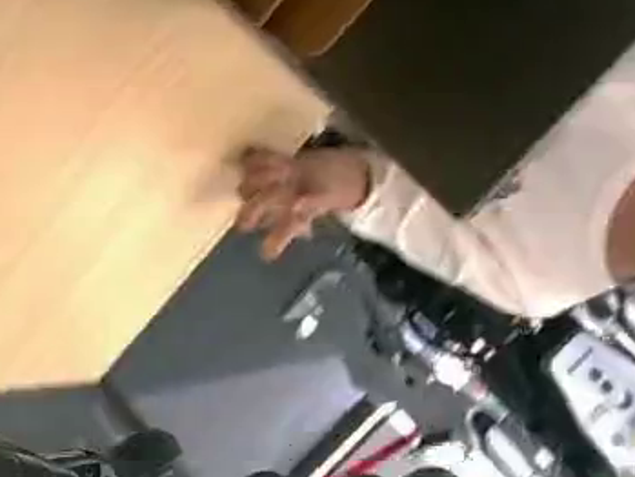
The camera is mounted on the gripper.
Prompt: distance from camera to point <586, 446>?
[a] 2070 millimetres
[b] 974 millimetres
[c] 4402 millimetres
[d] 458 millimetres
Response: a

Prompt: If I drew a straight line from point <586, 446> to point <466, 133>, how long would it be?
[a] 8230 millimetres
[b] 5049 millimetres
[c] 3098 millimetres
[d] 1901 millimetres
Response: d

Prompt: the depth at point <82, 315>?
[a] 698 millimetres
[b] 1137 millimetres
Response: a

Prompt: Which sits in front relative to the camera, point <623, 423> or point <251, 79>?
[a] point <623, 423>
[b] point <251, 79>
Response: b

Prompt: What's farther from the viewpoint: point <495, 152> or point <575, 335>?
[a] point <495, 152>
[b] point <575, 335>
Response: b

